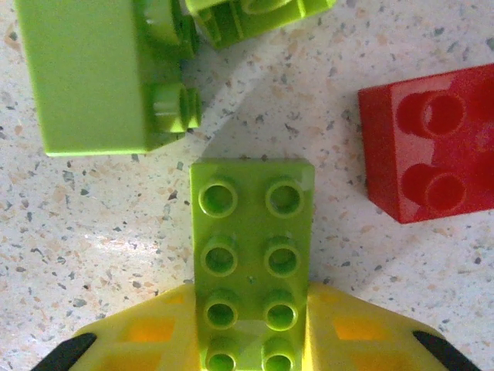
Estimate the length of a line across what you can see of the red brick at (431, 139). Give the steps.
True size ≈ 3.0 cm
Opposite edges: (425, 77), (439, 217)
Size in pixels = √((439 - 425)² + (217 - 77)²) = 141 px
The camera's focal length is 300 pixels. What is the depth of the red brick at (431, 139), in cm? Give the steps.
Depth = focal length × true size / size in pixels = 300 × 3.0 / 141 = 6.4 cm
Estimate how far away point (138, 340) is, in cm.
6.9
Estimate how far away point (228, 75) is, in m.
0.08
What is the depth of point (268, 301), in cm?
8.0
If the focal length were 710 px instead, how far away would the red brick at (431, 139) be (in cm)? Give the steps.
Depth = focal length × true size / size in pixels = 710 × 3.0 / 141 = 15.1 cm
